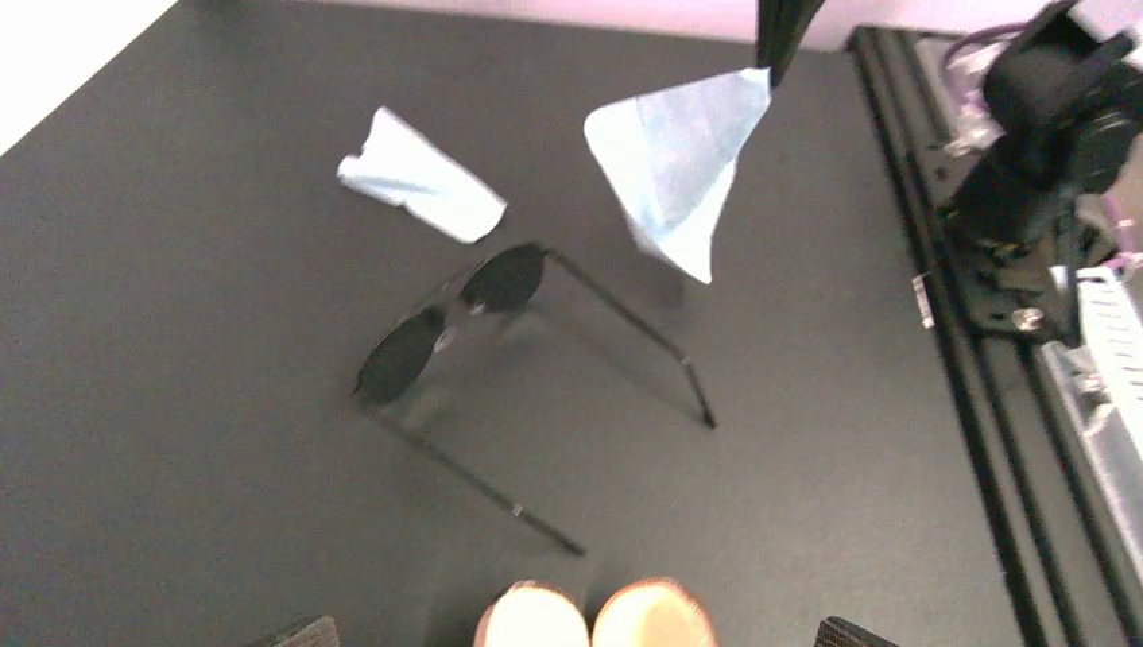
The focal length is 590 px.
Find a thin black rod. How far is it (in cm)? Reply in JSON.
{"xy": [414, 441], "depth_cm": 32.5}
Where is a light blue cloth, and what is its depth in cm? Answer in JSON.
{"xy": [669, 135], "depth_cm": 30.2}
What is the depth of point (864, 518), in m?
0.31
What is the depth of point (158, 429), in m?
0.32
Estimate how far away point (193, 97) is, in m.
0.51
